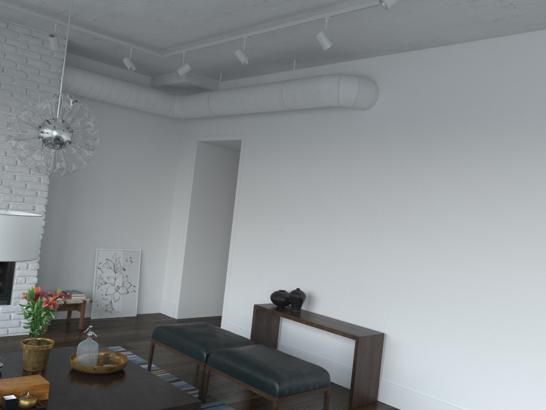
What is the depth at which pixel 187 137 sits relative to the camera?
7.42 m

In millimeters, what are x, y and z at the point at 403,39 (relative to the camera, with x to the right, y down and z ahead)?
(1143, -1449, 4613)

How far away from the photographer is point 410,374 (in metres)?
4.63

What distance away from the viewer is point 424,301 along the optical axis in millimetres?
4599

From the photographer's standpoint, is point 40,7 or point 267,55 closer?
point 40,7

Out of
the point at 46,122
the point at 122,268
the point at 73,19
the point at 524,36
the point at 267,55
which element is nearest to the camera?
the point at 46,122

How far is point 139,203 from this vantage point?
7.16 meters

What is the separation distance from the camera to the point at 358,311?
5089mm

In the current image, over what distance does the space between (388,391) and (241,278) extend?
227 centimetres

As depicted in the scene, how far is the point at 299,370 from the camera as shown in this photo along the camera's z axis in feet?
12.9

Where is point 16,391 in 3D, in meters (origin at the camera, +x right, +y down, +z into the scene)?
(-1.40, 1.01, 2.89)

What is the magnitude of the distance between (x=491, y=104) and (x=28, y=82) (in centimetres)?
452

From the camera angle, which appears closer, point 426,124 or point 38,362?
point 38,362

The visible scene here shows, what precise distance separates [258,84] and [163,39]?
113 centimetres

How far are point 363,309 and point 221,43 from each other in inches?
113

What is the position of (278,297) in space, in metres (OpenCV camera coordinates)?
(0.06, 0.95, 5.46)

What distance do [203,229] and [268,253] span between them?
1.68 meters

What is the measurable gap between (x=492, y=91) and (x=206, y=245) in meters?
4.45

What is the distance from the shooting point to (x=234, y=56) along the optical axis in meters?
5.73

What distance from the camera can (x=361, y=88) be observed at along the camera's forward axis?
501 centimetres

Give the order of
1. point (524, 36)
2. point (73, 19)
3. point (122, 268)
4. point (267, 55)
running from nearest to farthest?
point (524, 36), point (73, 19), point (267, 55), point (122, 268)

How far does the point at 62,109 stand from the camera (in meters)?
3.43

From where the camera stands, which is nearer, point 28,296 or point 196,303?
point 28,296
